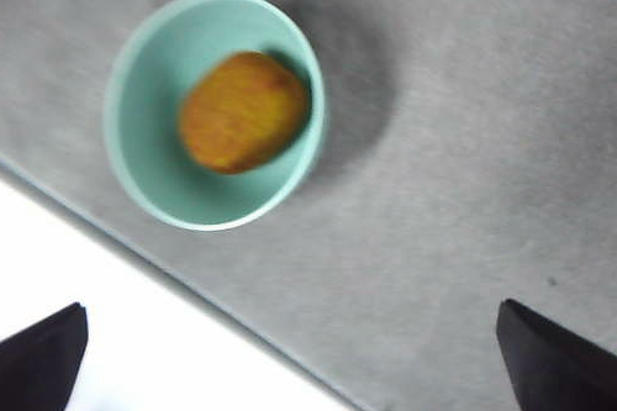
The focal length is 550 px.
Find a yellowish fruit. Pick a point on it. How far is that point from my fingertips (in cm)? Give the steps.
Where the fingertips would meet: pixel (297, 318), depth ≈ 12.3 cm
Yellowish fruit: pixel (243, 111), depth ≈ 28.1 cm
Forward = object depth - fingertip depth = 28.1 - 12.3 = 15.8 cm
Right of the fingertips ≈ -2.6 cm
Down from the fingertips ≈ -6.7 cm
Straight-line distance = √(forward² + right² + down²) = √(15.8² + (-2.6)² + (-6.7)²) = 17.4 cm
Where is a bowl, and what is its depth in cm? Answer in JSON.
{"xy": [141, 154], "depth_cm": 30.4}
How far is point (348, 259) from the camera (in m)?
0.305
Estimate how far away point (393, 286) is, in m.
0.296
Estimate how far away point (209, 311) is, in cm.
33.8
